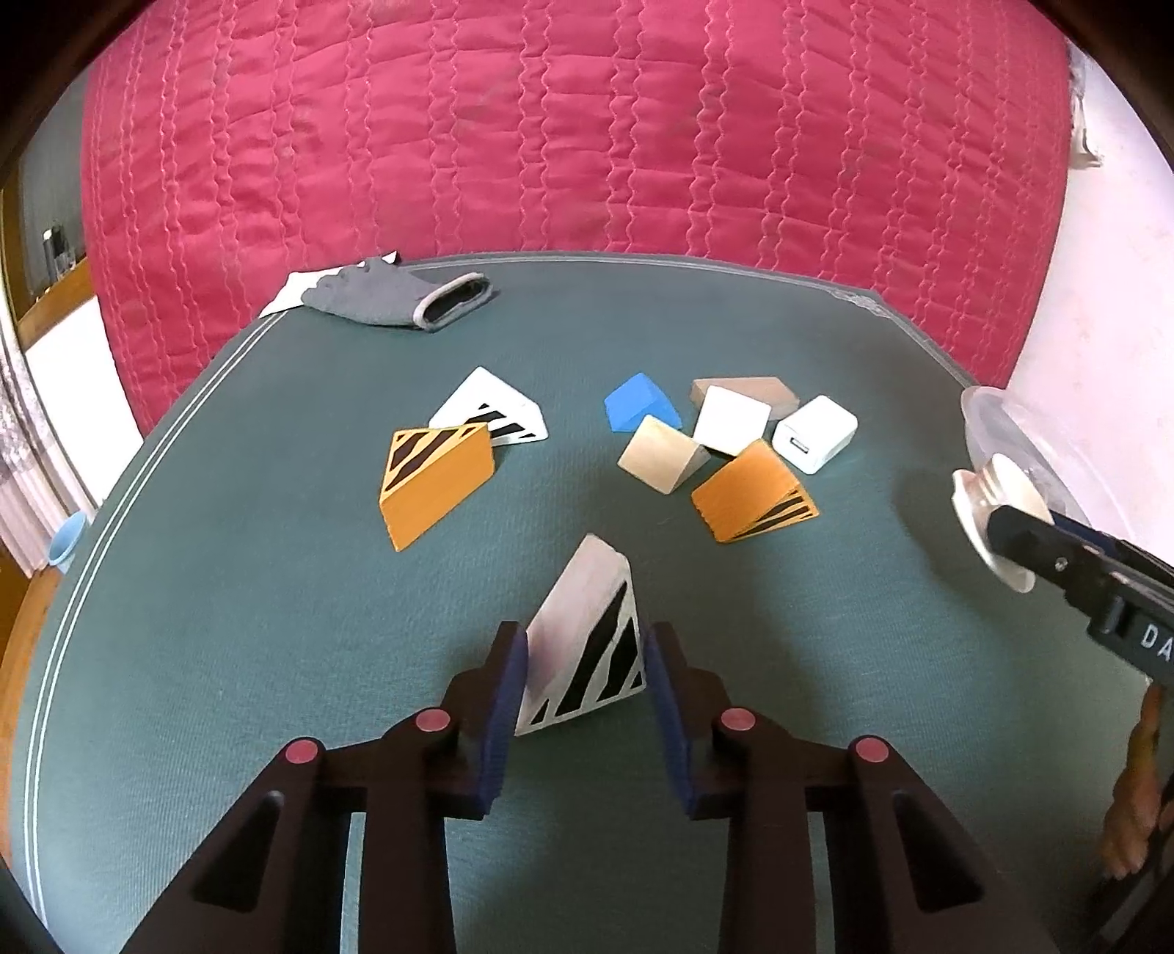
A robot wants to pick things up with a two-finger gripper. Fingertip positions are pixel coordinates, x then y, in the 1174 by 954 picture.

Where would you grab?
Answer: [[381, 461], [472, 529]]

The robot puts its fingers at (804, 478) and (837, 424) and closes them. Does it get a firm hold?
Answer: Yes

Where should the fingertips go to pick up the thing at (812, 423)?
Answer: [[765, 412], [867, 478]]

